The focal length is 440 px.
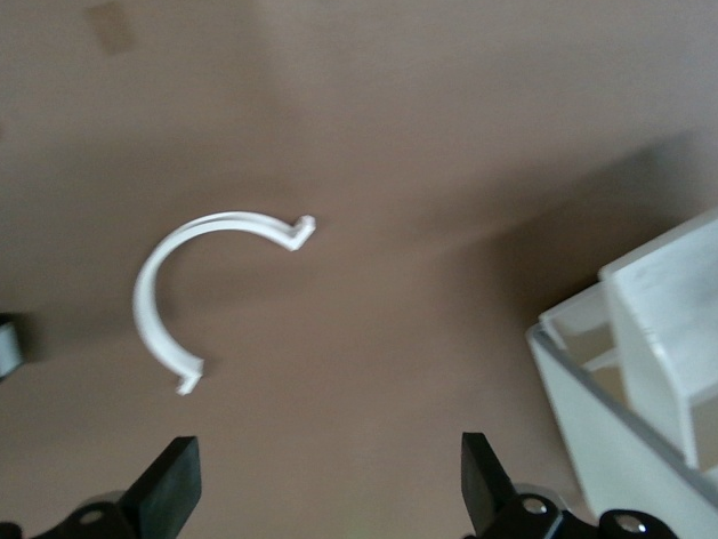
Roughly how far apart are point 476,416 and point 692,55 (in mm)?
426

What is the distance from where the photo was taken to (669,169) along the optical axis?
1.472ft

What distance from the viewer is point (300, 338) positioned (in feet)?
1.42

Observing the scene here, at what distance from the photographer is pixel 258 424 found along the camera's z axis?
0.46 meters

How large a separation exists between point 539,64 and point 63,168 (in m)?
0.39

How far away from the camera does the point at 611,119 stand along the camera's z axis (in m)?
0.41

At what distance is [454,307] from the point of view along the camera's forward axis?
459 mm

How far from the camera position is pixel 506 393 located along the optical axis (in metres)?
0.53

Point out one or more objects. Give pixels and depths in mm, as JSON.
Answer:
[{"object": "curved white strip", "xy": [145, 295], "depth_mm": 370}]

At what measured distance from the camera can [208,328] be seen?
0.41 meters

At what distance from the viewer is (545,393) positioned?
0.54m

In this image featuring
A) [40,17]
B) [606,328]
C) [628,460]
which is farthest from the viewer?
[606,328]

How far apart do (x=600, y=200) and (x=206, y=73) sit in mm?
385

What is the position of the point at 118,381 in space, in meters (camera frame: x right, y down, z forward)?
(-0.224, 0.105, 0.408)

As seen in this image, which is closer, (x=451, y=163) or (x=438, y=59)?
(x=438, y=59)

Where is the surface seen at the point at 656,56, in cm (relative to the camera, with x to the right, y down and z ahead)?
(26.9, -19.2, 39.8)

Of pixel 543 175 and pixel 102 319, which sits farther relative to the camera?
pixel 543 175

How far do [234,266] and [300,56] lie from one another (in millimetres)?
180
